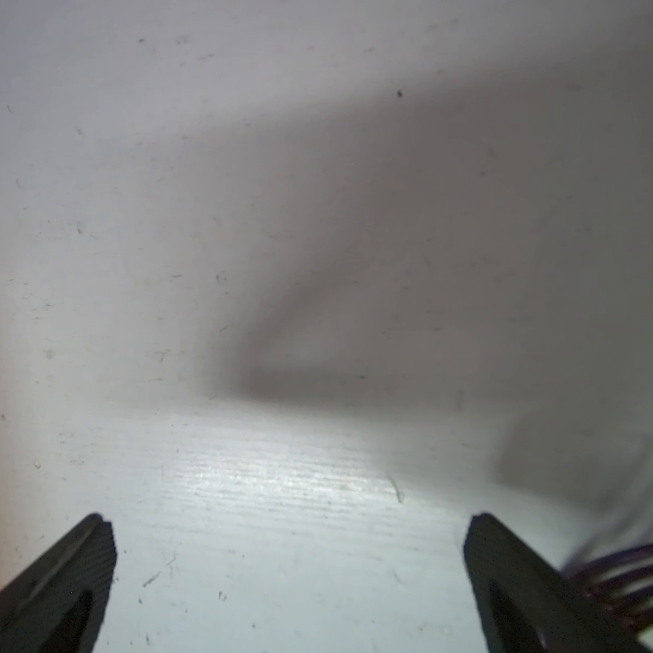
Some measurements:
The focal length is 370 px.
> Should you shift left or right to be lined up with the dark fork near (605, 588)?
I'd say right.
